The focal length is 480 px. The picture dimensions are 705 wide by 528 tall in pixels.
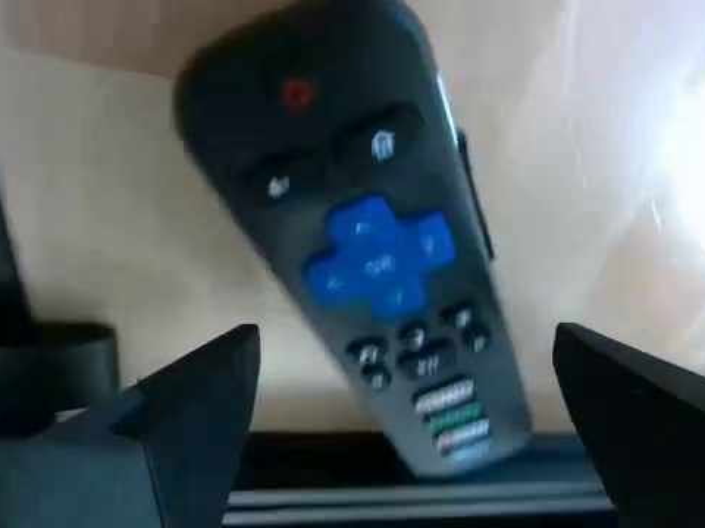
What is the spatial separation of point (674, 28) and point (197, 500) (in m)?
0.119

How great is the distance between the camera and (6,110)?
8.1 cm

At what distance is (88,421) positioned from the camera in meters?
0.066

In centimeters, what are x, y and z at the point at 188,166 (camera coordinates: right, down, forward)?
(-3.1, -1.8, 9.2)

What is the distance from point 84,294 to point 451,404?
8.8cm

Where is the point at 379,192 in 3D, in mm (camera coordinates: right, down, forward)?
(4, -11, 77)

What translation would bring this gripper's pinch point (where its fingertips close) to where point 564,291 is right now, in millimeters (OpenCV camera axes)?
(42, -12, 18)

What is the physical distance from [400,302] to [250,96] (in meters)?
0.046

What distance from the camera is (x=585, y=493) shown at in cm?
16.4

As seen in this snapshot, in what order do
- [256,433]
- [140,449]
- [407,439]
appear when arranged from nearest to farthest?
[140,449] < [407,439] < [256,433]

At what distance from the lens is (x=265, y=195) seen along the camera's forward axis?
0.245 ft

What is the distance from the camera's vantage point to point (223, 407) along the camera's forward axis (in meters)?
0.086

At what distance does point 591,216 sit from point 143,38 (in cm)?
10.0

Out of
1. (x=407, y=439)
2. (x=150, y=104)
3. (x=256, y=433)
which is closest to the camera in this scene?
(x=150, y=104)

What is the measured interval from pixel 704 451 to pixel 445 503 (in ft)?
0.353

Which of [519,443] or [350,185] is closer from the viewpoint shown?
[350,185]

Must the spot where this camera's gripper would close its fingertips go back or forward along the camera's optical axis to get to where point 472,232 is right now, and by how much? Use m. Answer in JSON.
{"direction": "back", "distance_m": 0.024}

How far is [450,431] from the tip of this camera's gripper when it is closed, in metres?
0.030

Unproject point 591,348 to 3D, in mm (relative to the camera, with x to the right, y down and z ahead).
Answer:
(45, 16, 89)

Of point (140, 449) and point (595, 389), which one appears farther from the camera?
point (595, 389)

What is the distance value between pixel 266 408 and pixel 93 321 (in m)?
0.054

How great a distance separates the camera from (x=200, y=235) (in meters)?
0.102

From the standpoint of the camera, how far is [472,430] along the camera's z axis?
0.407ft

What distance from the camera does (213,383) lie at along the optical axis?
82 mm

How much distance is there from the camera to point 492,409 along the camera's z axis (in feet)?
0.393

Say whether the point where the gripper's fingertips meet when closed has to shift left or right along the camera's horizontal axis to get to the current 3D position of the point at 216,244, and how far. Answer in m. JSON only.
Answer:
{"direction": "left", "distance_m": 0.044}

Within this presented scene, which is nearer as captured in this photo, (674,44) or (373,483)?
(674,44)
